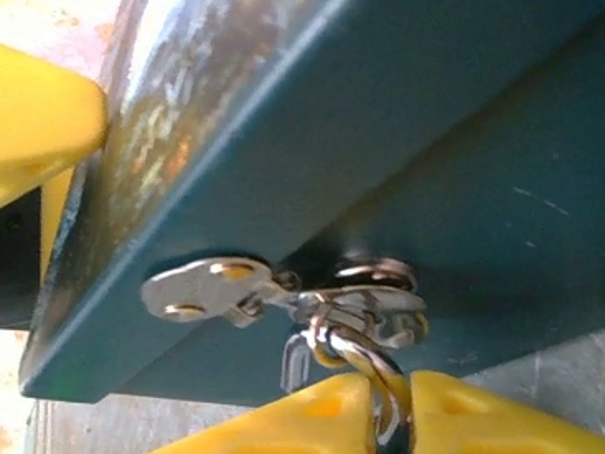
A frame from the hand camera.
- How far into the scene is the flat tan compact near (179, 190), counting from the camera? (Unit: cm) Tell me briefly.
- I don't see a flat tan compact.
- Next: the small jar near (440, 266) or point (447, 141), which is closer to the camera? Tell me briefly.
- I can't answer that: there isn't a small jar in the photo.
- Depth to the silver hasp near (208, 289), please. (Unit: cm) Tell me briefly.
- Around 8.3 centimetres.
